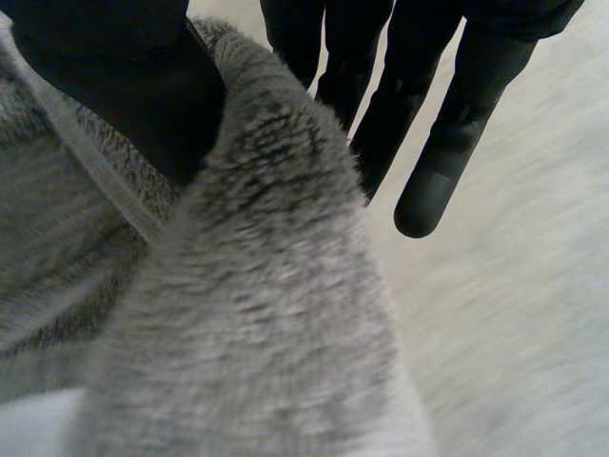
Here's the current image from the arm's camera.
distance from camera to the point at (540,48) - 20.3 inches
the point at (528,138) camera distance - 20.7 inches
depth to the point at (470,201) - 21.2 inches
distance camera to the point at (596,98) - 20.2 inches
